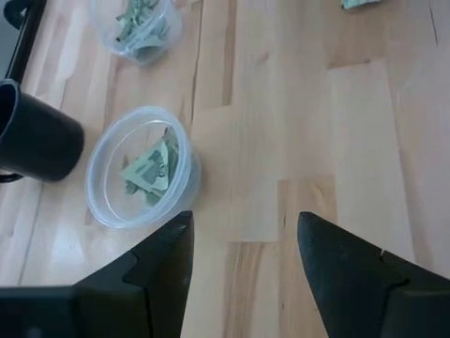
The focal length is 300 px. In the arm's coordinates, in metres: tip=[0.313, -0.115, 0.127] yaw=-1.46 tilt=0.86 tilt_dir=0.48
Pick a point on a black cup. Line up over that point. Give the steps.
Black cup: at (22, 137)
Spot straight below the gripper: (303, 267)
Error right in the image ~ -0.258 m
Error up in the image ~ 0.134 m
Image right, in the arm's axes = (cos(yaw), sin(yaw)) = (cos(-1.46), sin(-1.46)) = (0.111, -0.994)
Image up, in the arm's axes = (-sin(yaw), cos(yaw)) = (0.994, 0.111)
Move = error right * image right + error up * image up = -0.258 * (0.111, -0.994) + 0.134 * (0.994, 0.111) = (0.105, 0.271) m
Goal = tip + move = (0.313, -0.115) + (0.105, 0.271) = (0.418, 0.156) m
Length of the move = sqrt(0.105**2 + 0.271**2) = 0.291 m
Already lined up (within 0.02 m)? 0.291 >= 0.02, so no
